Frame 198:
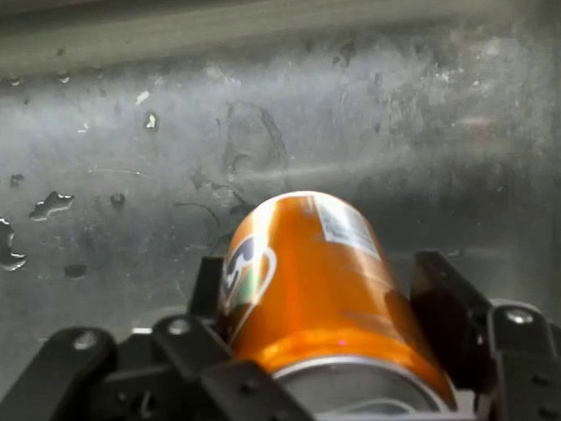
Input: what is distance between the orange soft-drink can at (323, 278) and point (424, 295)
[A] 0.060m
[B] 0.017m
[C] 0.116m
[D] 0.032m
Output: [D] 0.032m
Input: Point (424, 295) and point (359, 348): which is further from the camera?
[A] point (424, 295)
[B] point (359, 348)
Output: [A] point (424, 295)
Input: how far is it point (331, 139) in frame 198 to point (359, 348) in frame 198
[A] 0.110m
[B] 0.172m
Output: [B] 0.172m
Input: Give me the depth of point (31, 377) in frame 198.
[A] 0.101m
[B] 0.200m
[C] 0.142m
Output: [A] 0.101m
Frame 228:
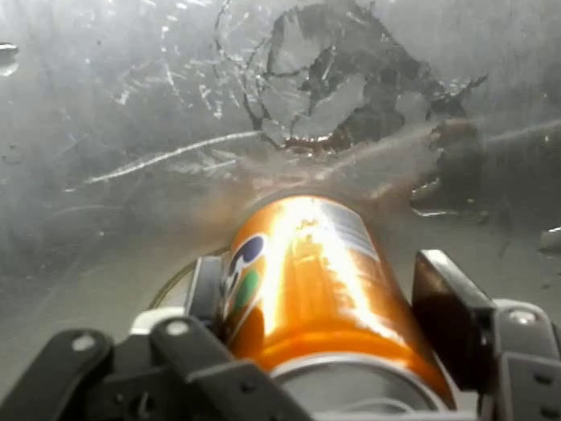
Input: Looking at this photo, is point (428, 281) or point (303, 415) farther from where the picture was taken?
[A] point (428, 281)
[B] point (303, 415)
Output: [A] point (428, 281)
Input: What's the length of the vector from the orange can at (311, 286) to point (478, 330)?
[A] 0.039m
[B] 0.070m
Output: [A] 0.039m
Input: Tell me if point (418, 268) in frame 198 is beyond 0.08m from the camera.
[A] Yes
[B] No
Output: [A] Yes
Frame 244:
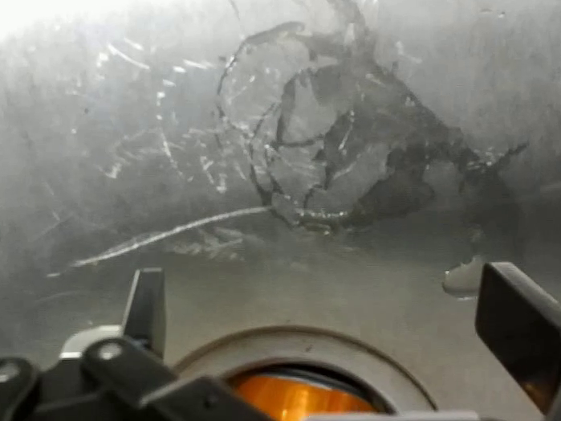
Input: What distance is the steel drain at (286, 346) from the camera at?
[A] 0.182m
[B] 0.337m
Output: [A] 0.182m
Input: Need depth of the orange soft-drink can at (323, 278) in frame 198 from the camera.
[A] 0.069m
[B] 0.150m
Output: [B] 0.150m
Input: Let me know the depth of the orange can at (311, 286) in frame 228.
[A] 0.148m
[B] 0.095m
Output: [A] 0.148m
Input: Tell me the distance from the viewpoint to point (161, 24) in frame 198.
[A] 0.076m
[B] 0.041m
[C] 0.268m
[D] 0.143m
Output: [C] 0.268m
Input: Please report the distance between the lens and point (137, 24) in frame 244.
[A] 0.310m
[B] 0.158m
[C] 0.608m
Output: [B] 0.158m
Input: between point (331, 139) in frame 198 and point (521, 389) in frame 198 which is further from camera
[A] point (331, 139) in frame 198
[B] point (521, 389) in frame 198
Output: [A] point (331, 139) in frame 198
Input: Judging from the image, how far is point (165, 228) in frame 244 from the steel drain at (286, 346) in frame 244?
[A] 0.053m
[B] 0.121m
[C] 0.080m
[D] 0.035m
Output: [A] 0.053m
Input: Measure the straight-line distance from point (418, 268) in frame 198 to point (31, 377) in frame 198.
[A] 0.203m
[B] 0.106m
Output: [B] 0.106m
